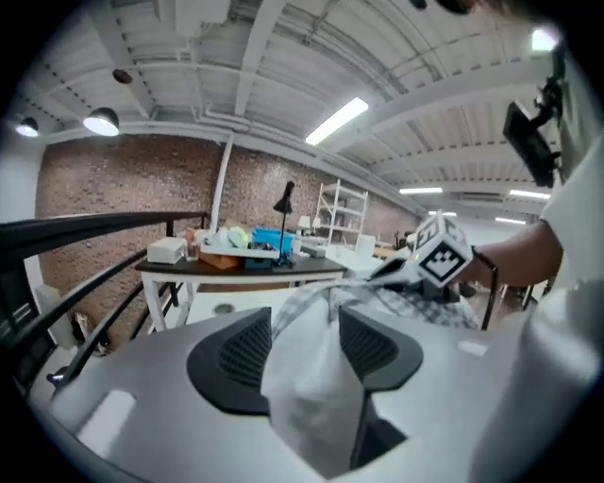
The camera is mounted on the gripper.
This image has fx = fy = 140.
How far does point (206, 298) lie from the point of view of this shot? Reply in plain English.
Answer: I'd estimate 37 cm.
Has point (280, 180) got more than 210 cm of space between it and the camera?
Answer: yes
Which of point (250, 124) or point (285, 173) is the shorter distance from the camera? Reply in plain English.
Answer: Point (250, 124) is nearer the lens.
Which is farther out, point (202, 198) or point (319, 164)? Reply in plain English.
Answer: Probably point (319, 164).
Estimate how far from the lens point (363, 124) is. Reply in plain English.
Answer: 185 cm or so.
